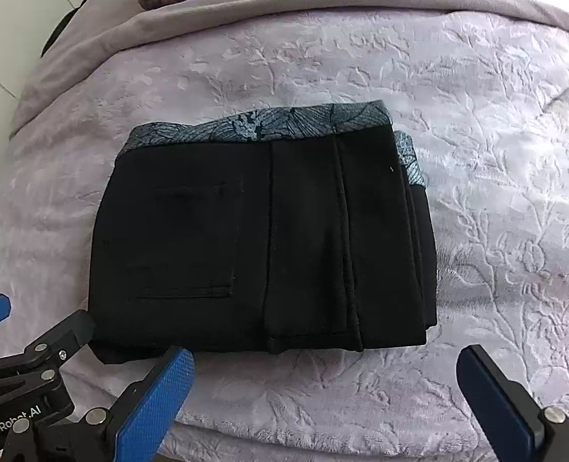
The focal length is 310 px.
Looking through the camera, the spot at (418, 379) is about 0.22 m away.
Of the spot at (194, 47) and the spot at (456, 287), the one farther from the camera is the spot at (194, 47).
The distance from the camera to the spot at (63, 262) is 0.35 m.
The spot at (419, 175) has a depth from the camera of 0.24 m.
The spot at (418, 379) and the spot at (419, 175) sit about 0.17 m from each other.
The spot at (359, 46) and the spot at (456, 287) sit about 0.32 m from each other.
